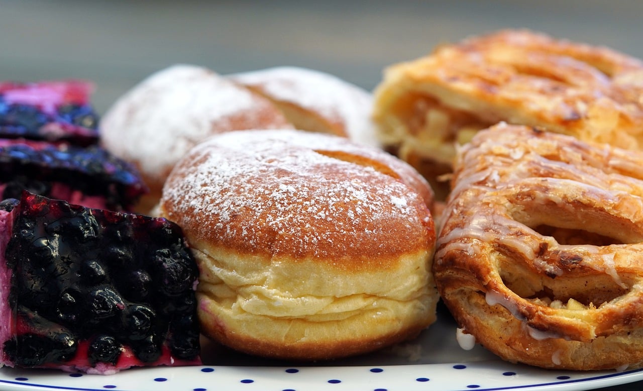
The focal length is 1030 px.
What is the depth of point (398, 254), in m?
0.33
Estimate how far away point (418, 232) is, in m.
0.34
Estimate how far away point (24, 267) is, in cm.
31.0
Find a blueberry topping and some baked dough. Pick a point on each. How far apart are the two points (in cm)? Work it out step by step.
Blueberry topping: at (98, 285), depth ≈ 31.7 cm
Baked dough: at (305, 243), depth ≈ 32.0 cm
Offset in the image plane ≈ 6.5 cm
Depth offset = 32.0 - 31.7 = 0.3 cm
Straight-line distance = √(offset in the image plane² + depth offset²) = √(6.5² + 0.3²) = 6.5 cm
